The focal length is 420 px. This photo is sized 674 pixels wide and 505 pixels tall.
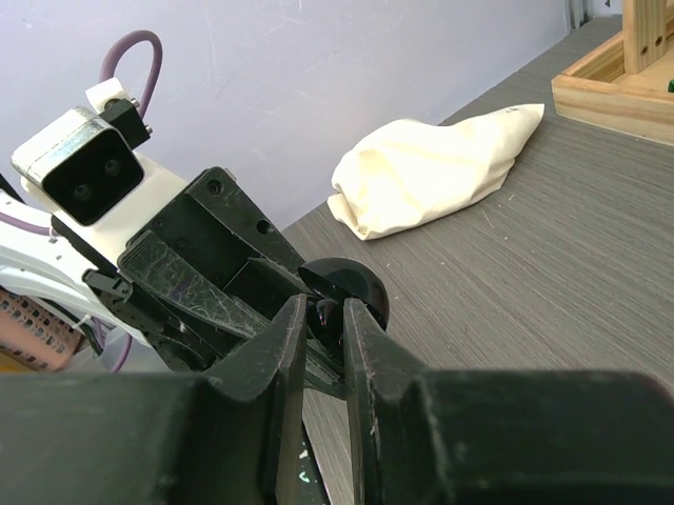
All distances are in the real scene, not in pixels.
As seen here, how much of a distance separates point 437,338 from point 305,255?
0.261 meters

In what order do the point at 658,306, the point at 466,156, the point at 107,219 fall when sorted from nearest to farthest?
1. the point at 107,219
2. the point at 658,306
3. the point at 466,156

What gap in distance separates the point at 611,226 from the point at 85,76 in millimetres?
661

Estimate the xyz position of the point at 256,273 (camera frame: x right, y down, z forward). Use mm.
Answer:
(-41, 9, 227)

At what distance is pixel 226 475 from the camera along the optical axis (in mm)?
49

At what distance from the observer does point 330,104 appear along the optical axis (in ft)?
2.223

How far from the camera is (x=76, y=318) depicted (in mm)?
694

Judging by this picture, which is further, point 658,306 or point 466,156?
point 466,156

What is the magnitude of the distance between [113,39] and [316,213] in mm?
368

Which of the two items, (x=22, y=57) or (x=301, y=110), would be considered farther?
(x=301, y=110)

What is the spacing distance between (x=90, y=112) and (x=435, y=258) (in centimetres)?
38.1

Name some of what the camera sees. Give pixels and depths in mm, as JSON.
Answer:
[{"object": "black earbud", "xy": [329, 319], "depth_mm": 165}]

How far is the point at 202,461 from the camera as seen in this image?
4.1 cm

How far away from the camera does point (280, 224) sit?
75.8 cm

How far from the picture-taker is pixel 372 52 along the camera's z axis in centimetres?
65.5

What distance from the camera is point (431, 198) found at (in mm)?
509

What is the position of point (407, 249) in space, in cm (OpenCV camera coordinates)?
(9.4, -0.9, 51.4)

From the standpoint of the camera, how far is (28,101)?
1.797 ft
